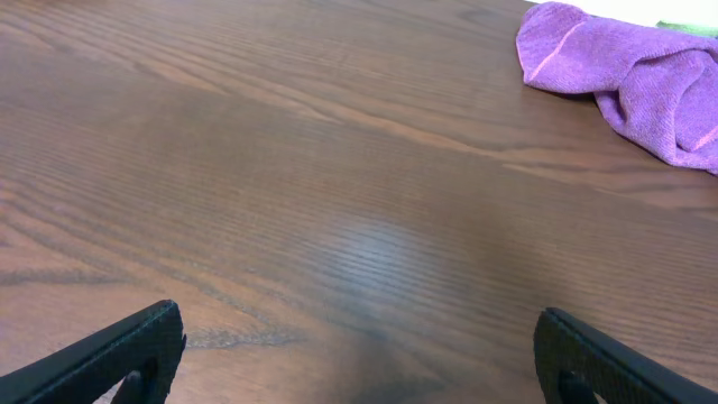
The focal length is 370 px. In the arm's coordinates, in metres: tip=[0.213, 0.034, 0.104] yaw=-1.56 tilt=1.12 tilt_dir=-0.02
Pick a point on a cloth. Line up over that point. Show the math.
Cloth: pixel (646, 67)
Spot straight below the gripper: below the picture
Gap right in the picture ≈ 0.254 m
Gap up in the picture ≈ 0.255 m
Picture right, in the arm's axes = (cos(yaw), sin(yaw)) = (cos(-1.56), sin(-1.56)) = (0.011, -1.000)
Picture up, in the arm's axes = (-sin(yaw), cos(yaw)) = (1.000, 0.011)
Move = gap right × picture right + gap up × picture up = 0.254 × (0.011, -1.000) + 0.255 × (1.000, 0.011) = (0.258, -0.251) m
Target = tip + move = (0.213, 0.034) + (0.258, -0.251) = (0.471, -0.217) m
Distance to move = √(0.258² + (-0.251)²) = 0.360 m
Lined up before the move (within 0.02 m)? 0.360 ≥ 0.02, so no
